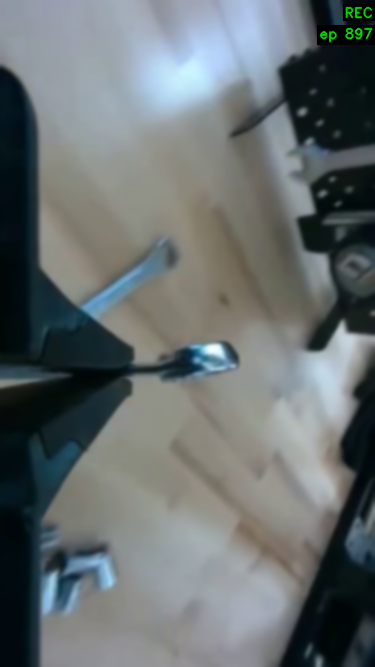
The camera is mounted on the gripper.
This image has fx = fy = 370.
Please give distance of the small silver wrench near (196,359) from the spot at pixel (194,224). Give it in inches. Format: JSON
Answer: {"answer_in": 8.6}
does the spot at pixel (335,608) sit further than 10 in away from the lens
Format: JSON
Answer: {"answer": true}
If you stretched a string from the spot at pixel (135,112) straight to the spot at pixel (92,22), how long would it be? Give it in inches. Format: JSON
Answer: {"answer_in": 2.0}
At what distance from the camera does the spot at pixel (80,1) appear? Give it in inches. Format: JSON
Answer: {"answer_in": 8.4}
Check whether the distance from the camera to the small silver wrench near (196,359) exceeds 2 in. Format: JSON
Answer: {"answer": true}
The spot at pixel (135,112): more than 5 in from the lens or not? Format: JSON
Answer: {"answer": true}
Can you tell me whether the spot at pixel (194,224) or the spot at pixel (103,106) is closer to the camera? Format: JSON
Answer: {"answer": "spot at pixel (103,106)"}
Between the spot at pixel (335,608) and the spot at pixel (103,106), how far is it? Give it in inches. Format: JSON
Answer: {"answer_in": 26.8}
